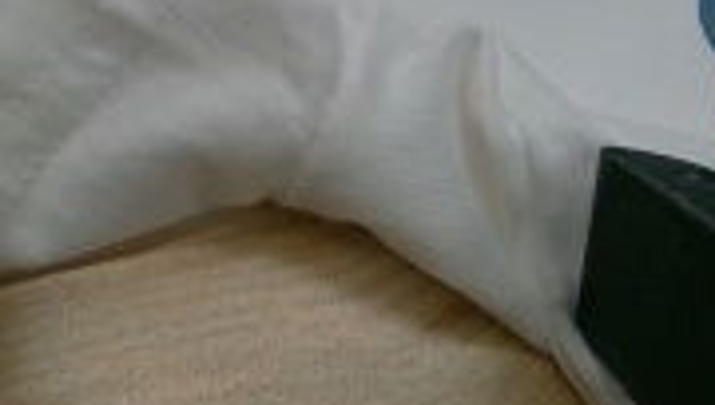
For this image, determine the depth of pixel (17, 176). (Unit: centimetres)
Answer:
9.1 cm
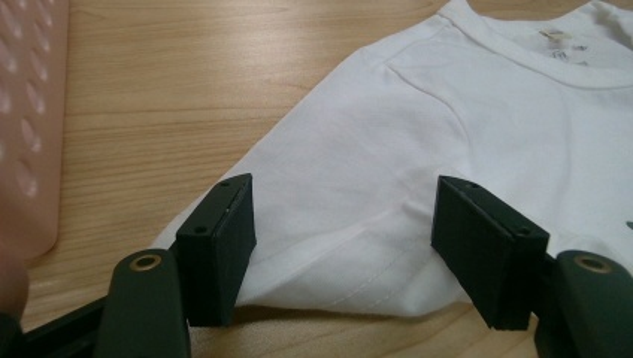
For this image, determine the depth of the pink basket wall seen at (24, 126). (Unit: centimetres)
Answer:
8.9 cm
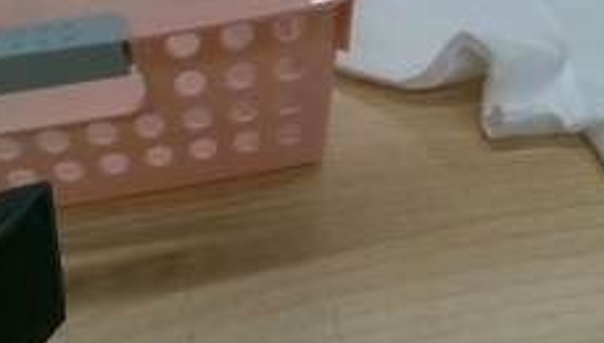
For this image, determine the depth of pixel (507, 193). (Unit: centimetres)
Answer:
21.4 cm
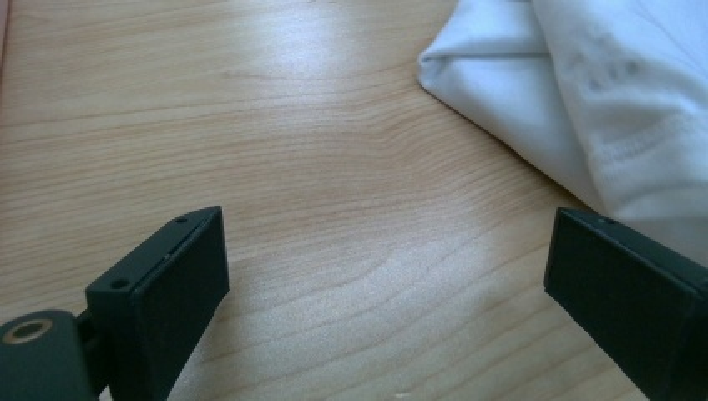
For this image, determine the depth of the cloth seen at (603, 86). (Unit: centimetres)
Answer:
10.4 cm
